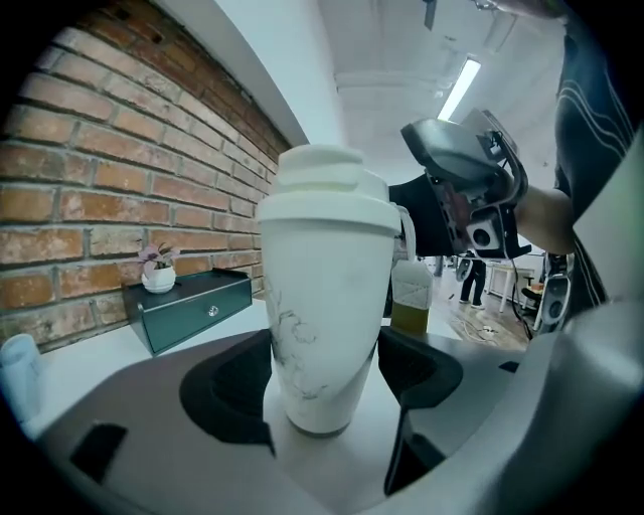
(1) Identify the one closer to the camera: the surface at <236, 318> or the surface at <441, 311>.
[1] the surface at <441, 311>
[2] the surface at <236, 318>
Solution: [2] the surface at <236, 318>
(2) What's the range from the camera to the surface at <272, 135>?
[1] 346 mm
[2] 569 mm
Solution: [2] 569 mm
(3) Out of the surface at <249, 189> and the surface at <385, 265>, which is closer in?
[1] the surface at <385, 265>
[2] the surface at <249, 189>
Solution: [1] the surface at <385, 265>
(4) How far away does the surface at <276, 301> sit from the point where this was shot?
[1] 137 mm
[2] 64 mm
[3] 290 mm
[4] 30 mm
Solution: [2] 64 mm
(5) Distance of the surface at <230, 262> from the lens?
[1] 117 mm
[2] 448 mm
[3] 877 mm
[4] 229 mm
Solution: [2] 448 mm
